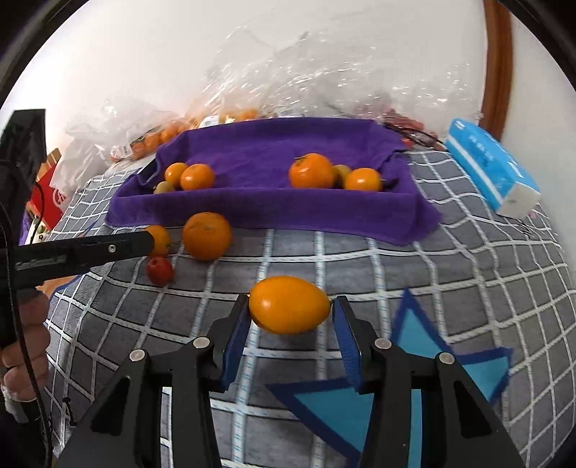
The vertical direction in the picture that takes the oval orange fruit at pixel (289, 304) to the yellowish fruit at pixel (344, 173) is up.
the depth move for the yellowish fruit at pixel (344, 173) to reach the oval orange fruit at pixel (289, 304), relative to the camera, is closer
